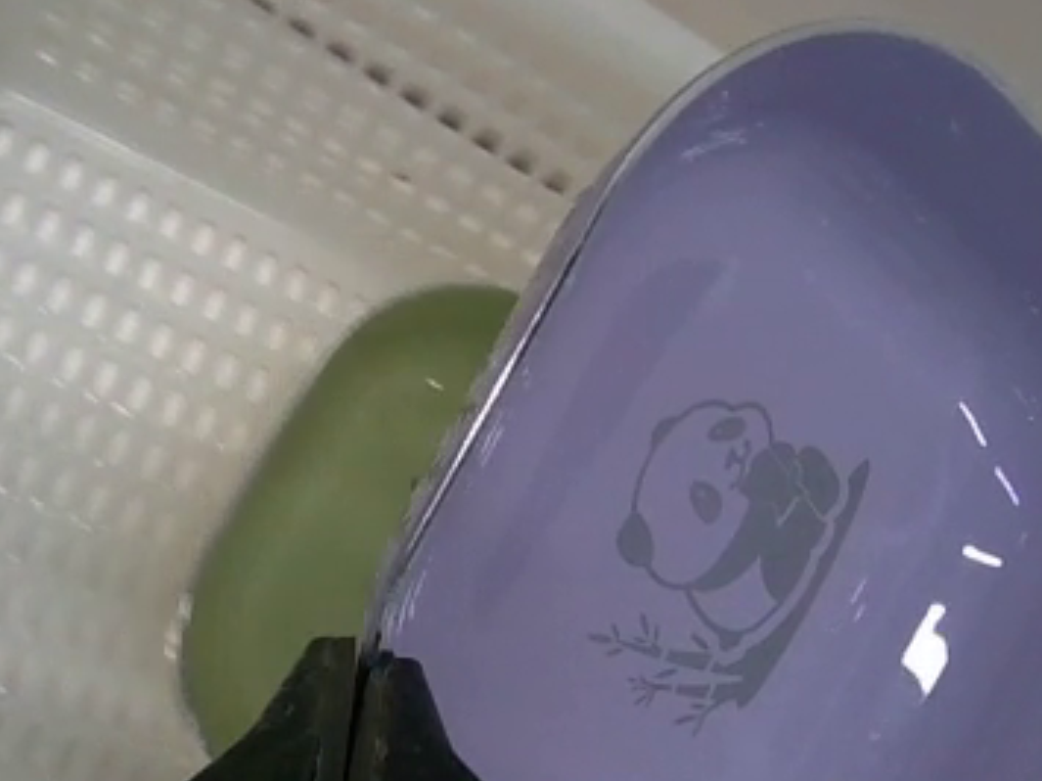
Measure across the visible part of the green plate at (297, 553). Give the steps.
True size ~ 12.2 cm
Edges: (207, 744), (433, 292)
Size in pixels = sqrt((433 - 207)**2 + (744 - 292)**2) = 505 px
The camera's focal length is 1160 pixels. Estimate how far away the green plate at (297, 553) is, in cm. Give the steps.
Depth = focal length * true size / size in pixels = 1160 * 12.2 / 505 = 28.0 cm
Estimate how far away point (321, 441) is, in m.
0.281
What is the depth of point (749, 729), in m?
0.209
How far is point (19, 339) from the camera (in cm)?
29.7
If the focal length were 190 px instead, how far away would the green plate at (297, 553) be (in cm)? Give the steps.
Depth = focal length * true size / size in pixels = 190 * 12.2 / 505 = 4.6 cm
